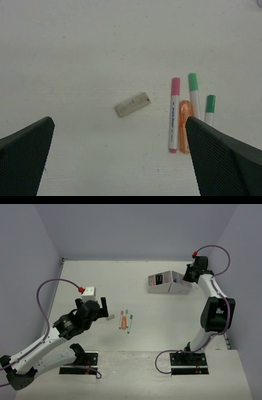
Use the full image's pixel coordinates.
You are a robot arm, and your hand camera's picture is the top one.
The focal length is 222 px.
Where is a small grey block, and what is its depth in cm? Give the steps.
Position in the image: (132, 105)
Opposite edges: (116, 112), (148, 96)
Apparent size = sqrt((148 - 116)^2 + (112 - 96)^2) = 36 px
Physical size ≈ 5.7 cm
Distance from the camera = focal length * physical size / apparent size = 222 * 5.7 / 36 = 35.2 cm
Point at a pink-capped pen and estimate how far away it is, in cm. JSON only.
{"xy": [174, 114], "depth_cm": 35.8}
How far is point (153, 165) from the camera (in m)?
0.35
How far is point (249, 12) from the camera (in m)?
0.41
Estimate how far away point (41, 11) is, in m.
0.37
